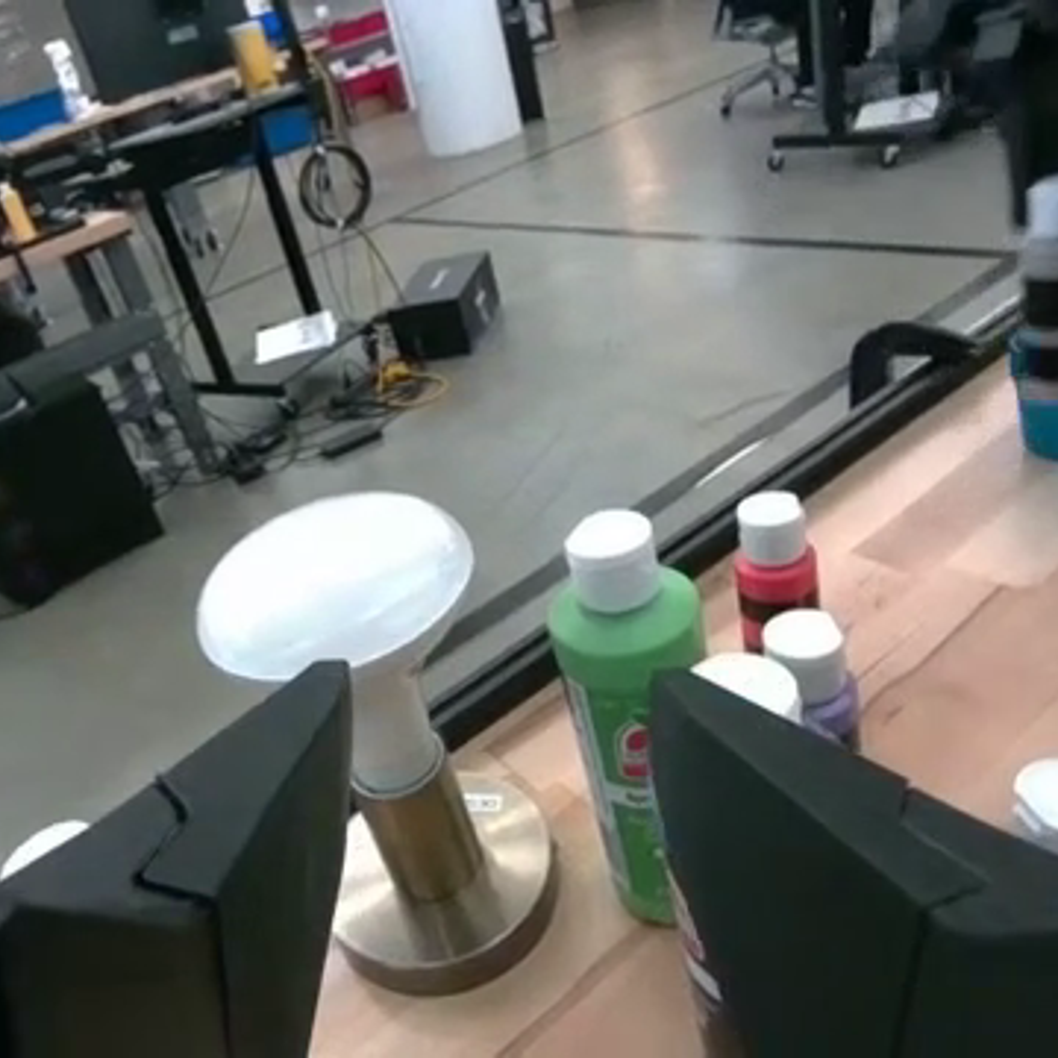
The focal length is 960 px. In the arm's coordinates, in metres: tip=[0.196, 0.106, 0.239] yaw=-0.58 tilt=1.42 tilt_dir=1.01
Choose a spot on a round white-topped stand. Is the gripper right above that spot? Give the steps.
Round white-topped stand: at (339, 586)
Where the gripper would land: below the picture
Error right in the picture ~ -0.050 m
Error up in the picture ~ 0.173 m
Picture right, in the arm's axes = (cos(yaw), sin(yaw)) = (cos(-0.58), sin(-0.58)) = (0.836, -0.548)
Picture up, in the arm's axes = (-sin(yaw), cos(yaw)) = (0.548, 0.836)
Move = error right * picture right + error up * picture up = -0.050 * (0.836, -0.548) + 0.173 * (0.548, 0.836) = (0.053, 0.172) m
Goal = tip + move = (0.196, 0.106) + (0.053, 0.172) = (0.249, 0.278) m
Distance to move = sqrt(0.053**2 + 0.172**2) = 0.180 m
Lined up (within 0.02 m)? 0.180 >= 0.02, so no
